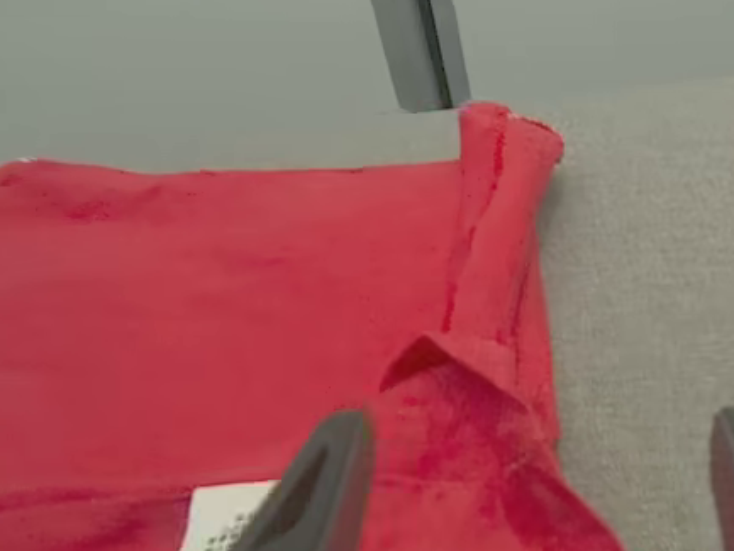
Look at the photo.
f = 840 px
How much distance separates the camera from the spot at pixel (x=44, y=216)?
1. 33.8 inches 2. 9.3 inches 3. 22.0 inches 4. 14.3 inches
4
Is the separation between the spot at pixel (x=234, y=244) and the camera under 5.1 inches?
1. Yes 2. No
2
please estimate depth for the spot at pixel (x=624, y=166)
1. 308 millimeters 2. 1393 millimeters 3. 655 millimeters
1
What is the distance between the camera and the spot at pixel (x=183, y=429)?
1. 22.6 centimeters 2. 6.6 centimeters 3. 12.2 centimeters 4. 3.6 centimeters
1
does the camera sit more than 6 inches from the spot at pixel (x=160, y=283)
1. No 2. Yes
2
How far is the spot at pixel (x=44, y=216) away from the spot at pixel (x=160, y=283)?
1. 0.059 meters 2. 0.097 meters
2
